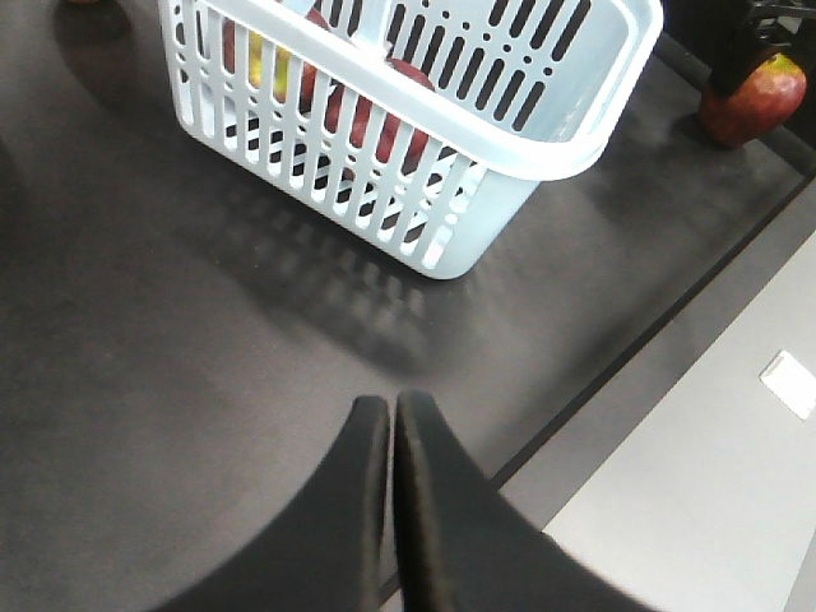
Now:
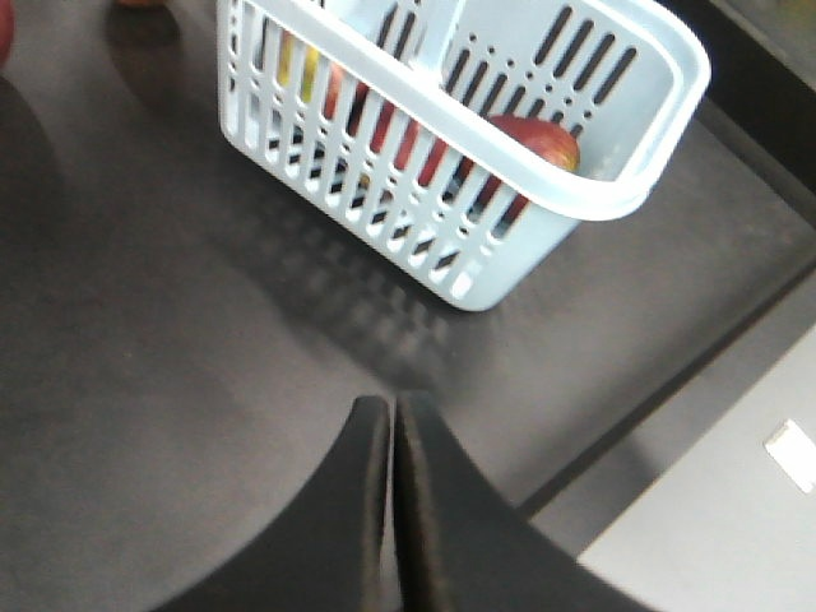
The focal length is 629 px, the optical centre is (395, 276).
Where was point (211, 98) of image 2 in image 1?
[165, 90]
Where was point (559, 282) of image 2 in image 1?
[532, 242]
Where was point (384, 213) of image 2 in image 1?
[348, 191]
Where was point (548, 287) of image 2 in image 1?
[522, 248]
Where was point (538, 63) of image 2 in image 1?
[494, 23]
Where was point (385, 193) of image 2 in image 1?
[346, 170]
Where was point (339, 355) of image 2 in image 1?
[318, 335]
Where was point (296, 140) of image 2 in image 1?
[252, 125]
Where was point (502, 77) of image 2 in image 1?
[460, 40]
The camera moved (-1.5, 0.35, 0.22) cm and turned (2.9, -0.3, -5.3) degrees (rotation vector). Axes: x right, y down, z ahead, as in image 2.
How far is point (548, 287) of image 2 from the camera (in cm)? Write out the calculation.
Same point in image 1: (522, 248)
Lens distortion: small
With the camera's turn undone = (522, 248) rotated by (-2.9, 0.3, 5.3) degrees = (526, 292)
Parallax in x = 526 - 548 = -22 px
Pixels from centre = 526 - 395 = 131 px
Depth = (focal length * move right - pixels from centre * move ahead) / parallax = (629 * (-1.5) - 131 * 0.22) / (-22) = (-943.5 - 28.82) / (-22) = -972.32 / (-22) = 44.2 cm
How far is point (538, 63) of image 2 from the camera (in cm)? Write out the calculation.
Same point in image 1: (494, 23)
Lens distortion: small
With the camera's turn undone = (494, 23) rotated by (-2.9, 0.3, 5.3) degrees = (517, 69)
Parallax in x = 517 - 538 = -21 px
Pixels from centre = 517 - 395 = 122 px
Depth = (focal length * move right - pixels from centre * move ahead) / parallax = (629 * (-1.5) - 122 * 0.22) / (-21) = (-943.5 - 26.84) / (-21) = -970.34 / (-21) = 46.2 cm
